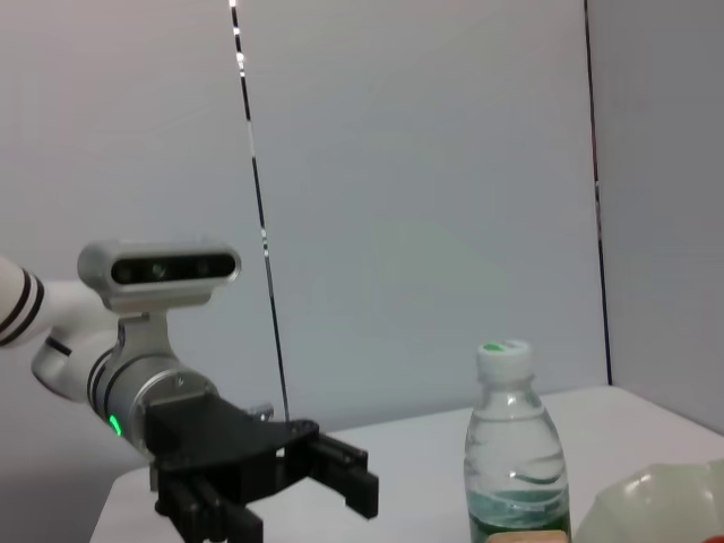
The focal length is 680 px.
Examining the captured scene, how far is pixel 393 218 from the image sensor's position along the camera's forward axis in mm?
803

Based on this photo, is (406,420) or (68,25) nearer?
(68,25)

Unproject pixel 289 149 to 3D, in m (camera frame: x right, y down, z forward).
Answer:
(-0.091, -0.139, 0.772)

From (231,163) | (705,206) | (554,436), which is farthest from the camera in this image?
(231,163)

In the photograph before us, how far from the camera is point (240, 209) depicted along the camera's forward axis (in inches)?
30.50

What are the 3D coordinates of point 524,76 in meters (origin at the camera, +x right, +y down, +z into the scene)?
(0.179, -0.229, 0.800)

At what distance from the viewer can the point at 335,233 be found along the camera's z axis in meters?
0.796

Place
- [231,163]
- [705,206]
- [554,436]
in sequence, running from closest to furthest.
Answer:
1. [554,436]
2. [705,206]
3. [231,163]

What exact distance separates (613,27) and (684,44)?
4.78 inches

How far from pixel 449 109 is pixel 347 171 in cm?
13.8

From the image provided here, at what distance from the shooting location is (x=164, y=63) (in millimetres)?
738

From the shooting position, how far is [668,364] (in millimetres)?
753

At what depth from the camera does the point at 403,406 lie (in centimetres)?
84.0

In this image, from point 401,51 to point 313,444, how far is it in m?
0.536

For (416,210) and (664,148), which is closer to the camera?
(664,148)

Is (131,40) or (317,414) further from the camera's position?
(317,414)

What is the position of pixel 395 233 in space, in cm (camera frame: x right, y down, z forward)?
(3.0, -4.7, 80.6)

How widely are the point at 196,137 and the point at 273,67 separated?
0.375 ft

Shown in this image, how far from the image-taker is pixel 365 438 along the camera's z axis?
2.545ft

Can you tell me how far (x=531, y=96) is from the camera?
2.639 feet

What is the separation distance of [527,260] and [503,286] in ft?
0.140

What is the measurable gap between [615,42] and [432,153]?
0.752ft

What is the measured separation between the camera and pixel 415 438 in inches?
29.91
